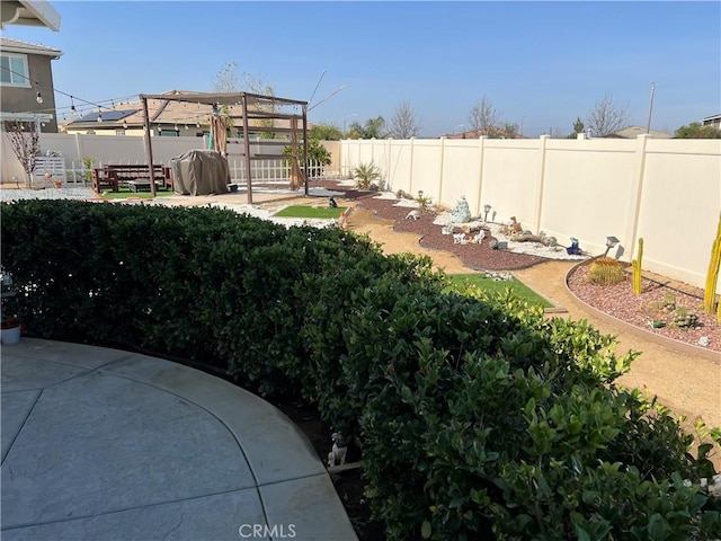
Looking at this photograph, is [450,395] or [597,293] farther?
[597,293]

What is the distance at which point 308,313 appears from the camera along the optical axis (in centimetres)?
321

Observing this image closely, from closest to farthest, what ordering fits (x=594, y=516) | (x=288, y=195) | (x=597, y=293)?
(x=594, y=516) → (x=597, y=293) → (x=288, y=195)

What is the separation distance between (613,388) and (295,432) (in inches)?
73.9

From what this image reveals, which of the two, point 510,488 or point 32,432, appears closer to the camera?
point 510,488

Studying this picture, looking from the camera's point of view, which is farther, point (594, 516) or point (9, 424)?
point (9, 424)

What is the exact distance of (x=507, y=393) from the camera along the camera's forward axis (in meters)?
1.77

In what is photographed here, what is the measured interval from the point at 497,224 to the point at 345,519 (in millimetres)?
11492

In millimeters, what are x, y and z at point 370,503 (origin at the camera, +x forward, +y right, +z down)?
(2625, 48, 1160)

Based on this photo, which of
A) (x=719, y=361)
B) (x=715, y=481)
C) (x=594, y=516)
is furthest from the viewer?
(x=719, y=361)

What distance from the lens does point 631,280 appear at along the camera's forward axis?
807cm

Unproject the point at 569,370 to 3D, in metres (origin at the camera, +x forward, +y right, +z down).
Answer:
(2.28, 0.90, 0.43)

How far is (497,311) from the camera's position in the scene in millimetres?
2543

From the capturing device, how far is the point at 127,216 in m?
4.44

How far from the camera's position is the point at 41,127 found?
28.6 meters

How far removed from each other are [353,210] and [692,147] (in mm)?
10359

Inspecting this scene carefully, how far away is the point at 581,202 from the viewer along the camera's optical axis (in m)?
10.2

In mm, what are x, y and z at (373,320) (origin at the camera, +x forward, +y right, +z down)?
(2369, 58, 226)

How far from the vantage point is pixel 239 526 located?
244cm

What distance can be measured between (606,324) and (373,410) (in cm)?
537

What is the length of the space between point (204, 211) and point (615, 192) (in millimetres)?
7391

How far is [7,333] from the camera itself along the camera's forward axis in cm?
460

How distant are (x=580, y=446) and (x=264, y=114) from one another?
1964 cm
